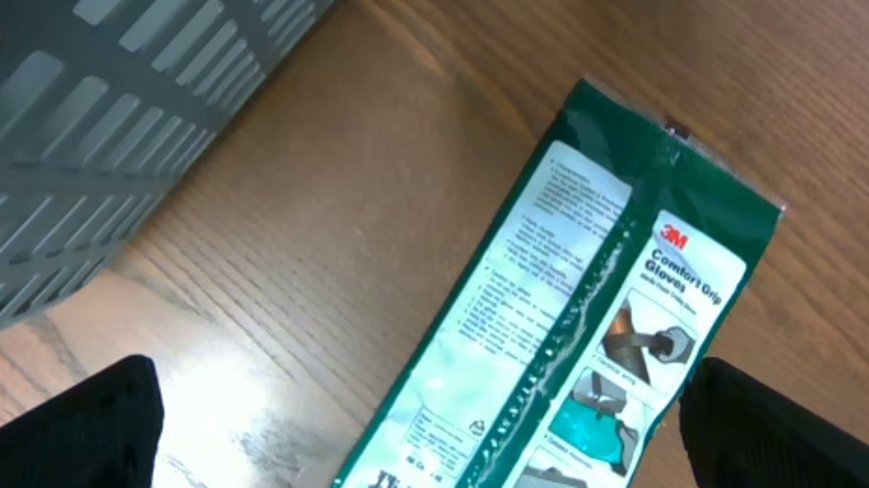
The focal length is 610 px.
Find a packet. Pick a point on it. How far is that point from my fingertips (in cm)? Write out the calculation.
Where the fingertips would meet: pixel (411, 392), depth ≈ 9.5 cm
Packet: pixel (610, 268), depth ≈ 32.7 cm
Ahead = object depth - fingertip depth = 32.7 - 9.5 = 23.2 cm
Right of the fingertips ≈ 10.5 cm
Down from the fingertips ≈ 1.5 cm
Total distance = √(ahead² + right² + down²) = √(23.2² + 10.5² + 1.5²) = 25.5 cm
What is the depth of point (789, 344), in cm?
34.1
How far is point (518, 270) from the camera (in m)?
0.327
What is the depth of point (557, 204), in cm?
33.4
